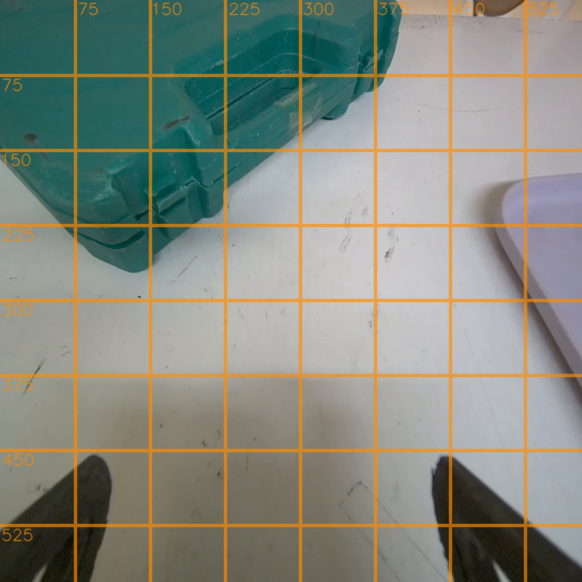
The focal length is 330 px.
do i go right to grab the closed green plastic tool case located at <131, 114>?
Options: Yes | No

No

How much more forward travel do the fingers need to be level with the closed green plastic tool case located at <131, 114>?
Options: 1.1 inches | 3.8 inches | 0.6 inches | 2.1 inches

3.8 inches

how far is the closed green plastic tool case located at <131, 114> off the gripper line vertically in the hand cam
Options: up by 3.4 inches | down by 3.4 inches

up by 3.4 inches

